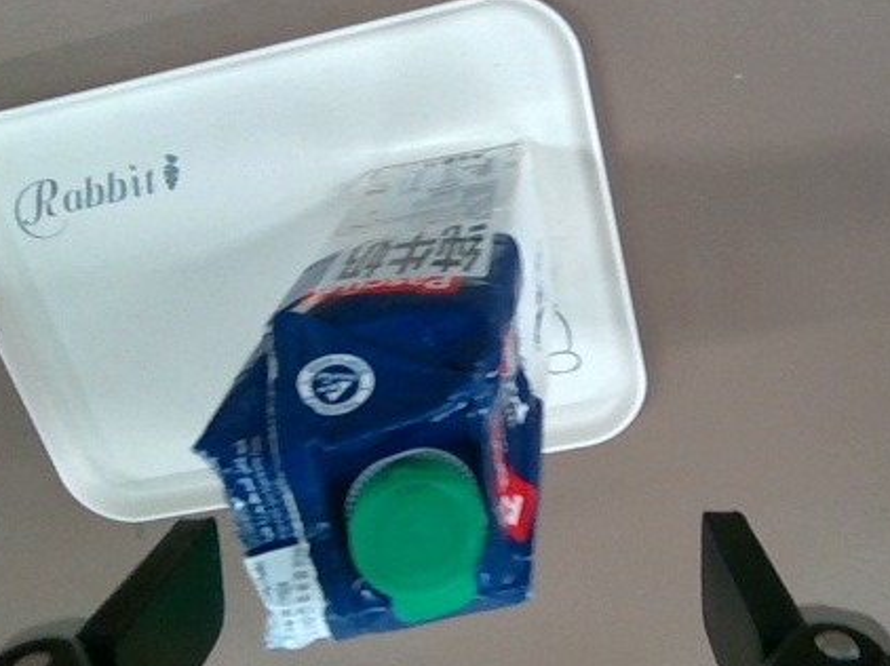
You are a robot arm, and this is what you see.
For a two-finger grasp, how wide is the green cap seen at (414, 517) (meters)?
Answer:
0.031 meters.
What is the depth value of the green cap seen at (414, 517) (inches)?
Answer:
7.3 inches.
